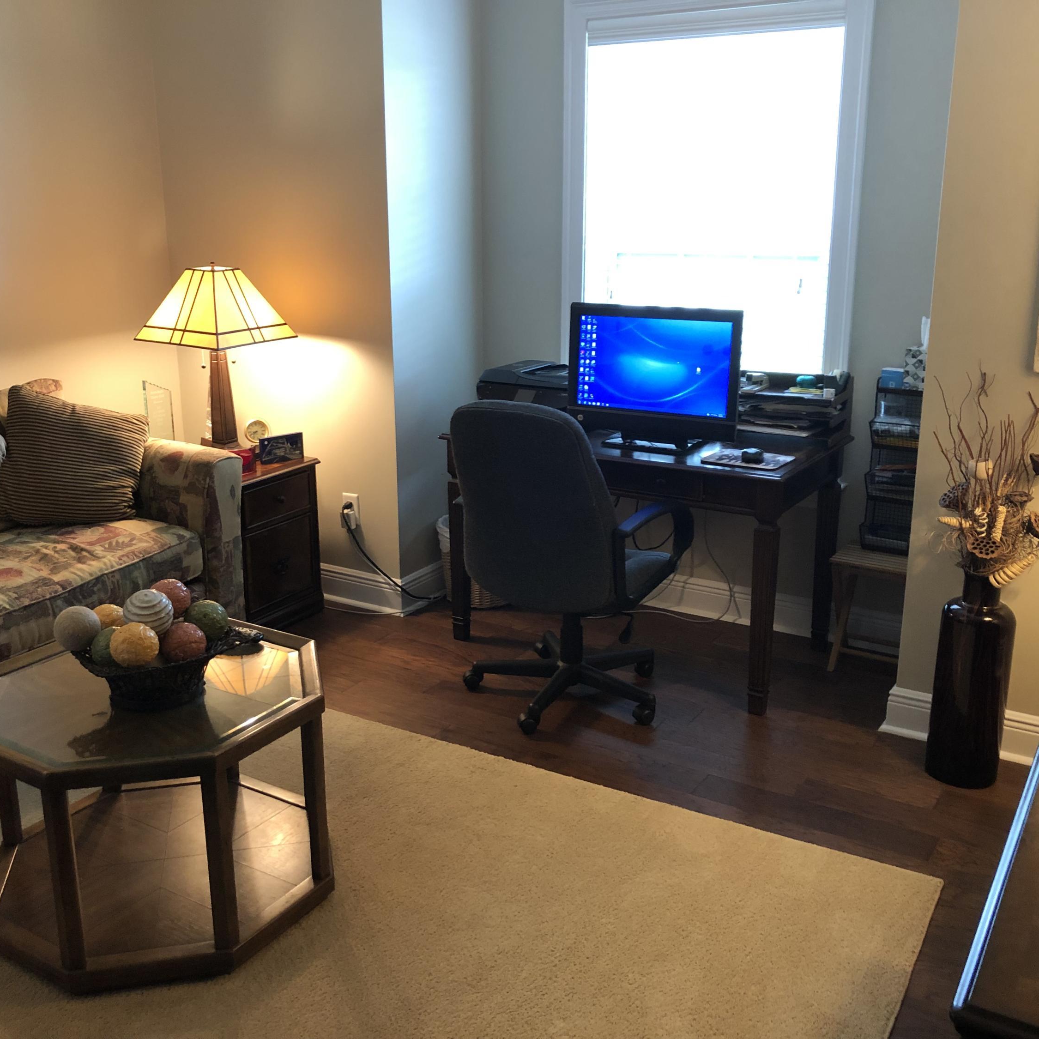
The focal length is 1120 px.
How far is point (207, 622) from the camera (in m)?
2.480
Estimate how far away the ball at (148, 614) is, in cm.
247.9
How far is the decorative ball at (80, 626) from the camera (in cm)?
249.6
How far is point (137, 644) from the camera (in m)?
2.345
